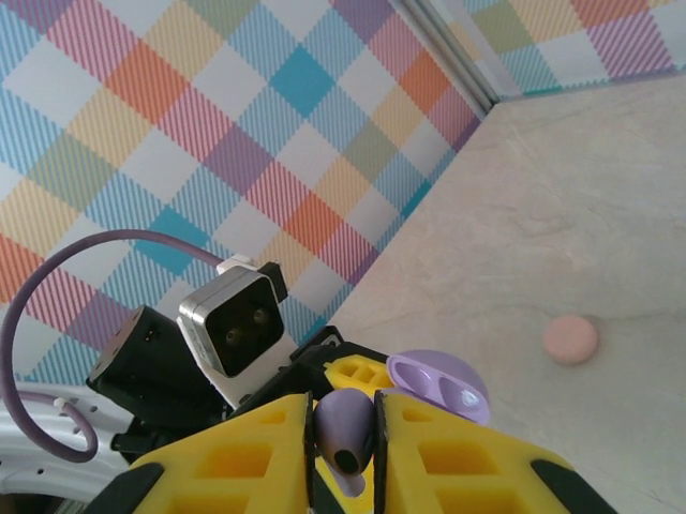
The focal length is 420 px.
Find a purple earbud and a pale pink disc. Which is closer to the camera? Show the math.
Purple earbud: at (345, 423), depth ≈ 7.7 cm
Pale pink disc: at (569, 339), depth ≈ 39.8 cm
Comparison: 7.7 < 39.8
Closer to the camera: purple earbud
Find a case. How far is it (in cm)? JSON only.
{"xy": [440, 388], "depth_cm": 17.1}
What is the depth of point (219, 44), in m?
0.657
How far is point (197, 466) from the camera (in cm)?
6.3
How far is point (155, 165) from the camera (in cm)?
65.9
